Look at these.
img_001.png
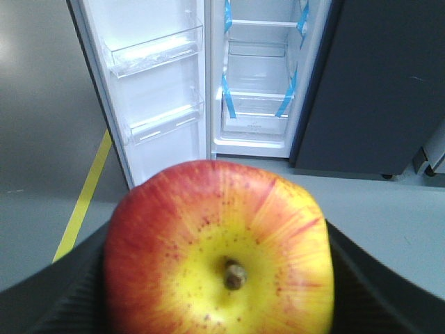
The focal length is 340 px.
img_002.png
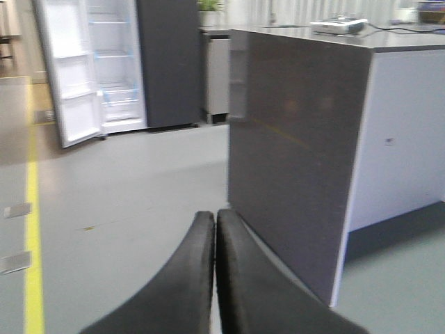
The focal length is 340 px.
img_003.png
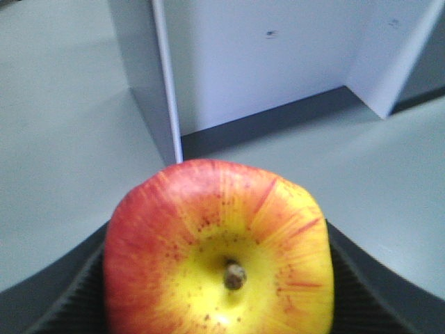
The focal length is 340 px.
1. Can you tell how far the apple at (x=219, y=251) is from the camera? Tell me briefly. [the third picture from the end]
It's roughly 9.0 cm from the lens.
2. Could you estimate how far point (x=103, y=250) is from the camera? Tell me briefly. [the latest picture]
I'd say 9.2 cm.
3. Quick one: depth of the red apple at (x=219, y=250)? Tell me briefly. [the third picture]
Roughly 8.9 cm from the viewpoint.
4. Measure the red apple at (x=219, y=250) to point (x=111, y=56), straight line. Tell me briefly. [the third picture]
Just about 218.3 cm.
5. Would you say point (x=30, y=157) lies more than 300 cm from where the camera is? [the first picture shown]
no
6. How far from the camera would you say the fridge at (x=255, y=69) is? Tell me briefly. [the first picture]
I'd say 160.1 cm.
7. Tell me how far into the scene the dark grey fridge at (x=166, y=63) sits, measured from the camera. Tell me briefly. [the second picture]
275.7 cm from the camera.
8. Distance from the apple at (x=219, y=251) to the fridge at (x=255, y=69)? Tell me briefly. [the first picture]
That's roughly 157.8 cm.
